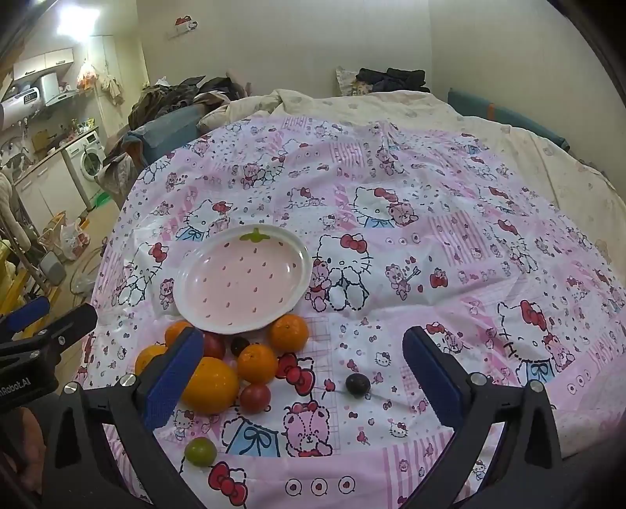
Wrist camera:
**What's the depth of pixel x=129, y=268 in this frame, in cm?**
34

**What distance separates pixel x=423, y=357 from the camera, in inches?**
3

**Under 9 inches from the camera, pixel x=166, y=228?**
No

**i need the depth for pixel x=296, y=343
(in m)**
0.25

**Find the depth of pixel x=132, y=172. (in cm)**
68

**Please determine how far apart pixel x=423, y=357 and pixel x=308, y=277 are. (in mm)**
222

